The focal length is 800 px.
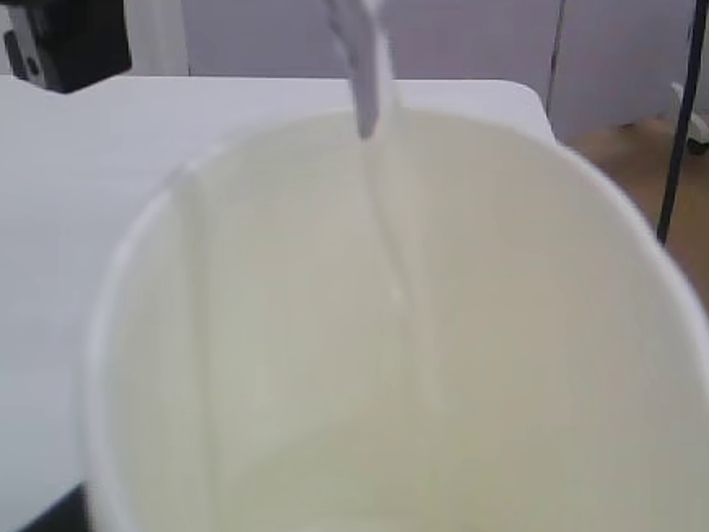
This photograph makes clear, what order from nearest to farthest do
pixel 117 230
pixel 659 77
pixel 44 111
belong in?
pixel 117 230
pixel 44 111
pixel 659 77

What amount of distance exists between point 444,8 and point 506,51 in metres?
0.22

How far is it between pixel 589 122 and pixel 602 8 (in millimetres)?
339

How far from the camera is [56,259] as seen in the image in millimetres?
367

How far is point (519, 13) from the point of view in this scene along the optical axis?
6.874ft

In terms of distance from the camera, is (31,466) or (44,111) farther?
(44,111)

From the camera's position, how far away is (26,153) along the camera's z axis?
459mm

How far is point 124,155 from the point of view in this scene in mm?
458

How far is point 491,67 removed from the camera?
217.3 centimetres

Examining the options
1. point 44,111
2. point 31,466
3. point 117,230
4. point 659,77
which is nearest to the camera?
point 31,466

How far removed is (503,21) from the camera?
6.898 ft

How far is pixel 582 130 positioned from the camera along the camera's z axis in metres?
2.34

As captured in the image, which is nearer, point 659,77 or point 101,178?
point 101,178

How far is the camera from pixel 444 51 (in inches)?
83.54

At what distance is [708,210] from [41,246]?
7.115 feet

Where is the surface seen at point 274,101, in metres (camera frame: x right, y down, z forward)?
(-0.053, -0.108, 0.522)

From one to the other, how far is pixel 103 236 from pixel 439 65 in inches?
73.51

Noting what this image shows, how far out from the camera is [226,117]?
500mm

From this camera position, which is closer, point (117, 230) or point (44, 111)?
point (117, 230)

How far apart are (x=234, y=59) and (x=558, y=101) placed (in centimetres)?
94.2

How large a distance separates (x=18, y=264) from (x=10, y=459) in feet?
0.40

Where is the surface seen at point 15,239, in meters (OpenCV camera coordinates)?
(-0.161, -0.012, 0.382)

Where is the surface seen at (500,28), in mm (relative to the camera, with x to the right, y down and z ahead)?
(387, -632, 2111)
